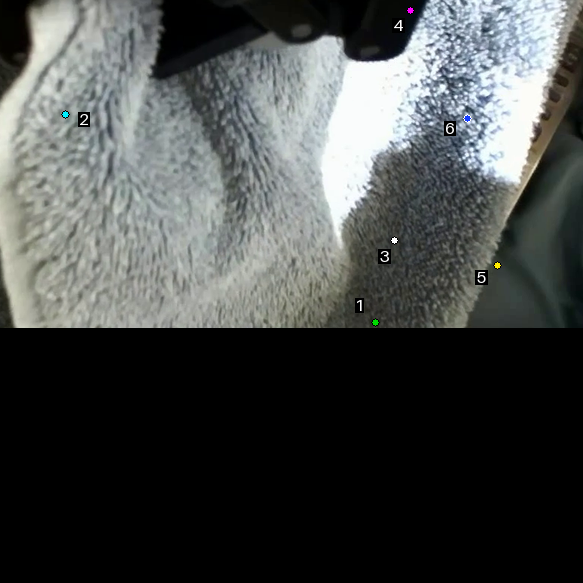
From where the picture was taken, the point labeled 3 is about 193 millimetres away.
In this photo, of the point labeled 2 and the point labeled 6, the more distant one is the point labeled 6.
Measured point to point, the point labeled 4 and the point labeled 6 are 95 millimetres apart.
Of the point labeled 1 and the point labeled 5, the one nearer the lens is the point labeled 1.
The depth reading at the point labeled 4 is 113 millimetres.
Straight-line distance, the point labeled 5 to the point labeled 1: 100 millimetres.
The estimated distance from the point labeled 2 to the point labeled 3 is 119 millimetres.
